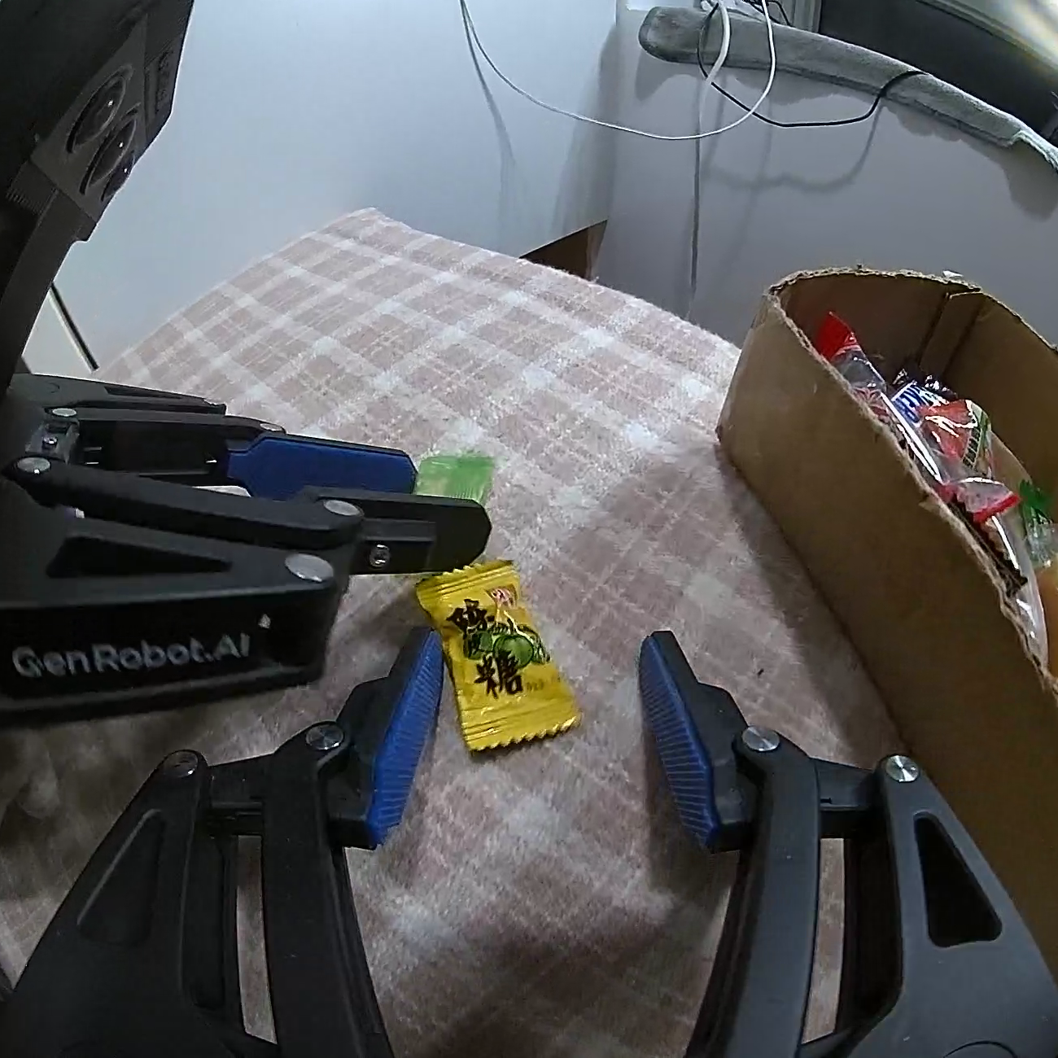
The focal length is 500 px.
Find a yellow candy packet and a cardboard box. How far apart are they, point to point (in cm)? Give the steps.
Yellow candy packet: at (513, 696), depth ≈ 11.2 cm
Cardboard box: at (906, 578), depth ≈ 8.7 cm
Difference in the image plane ≈ 9.1 cm
Depth difference = 11.2 − 8.7 = 2.5 cm
Straight-line distance = √(difference in the image plane² + depth difference²) = √(9.1² + 2.5²) = 9.4 cm
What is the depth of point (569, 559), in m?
0.140
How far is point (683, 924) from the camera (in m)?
0.081
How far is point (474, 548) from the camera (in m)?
0.128
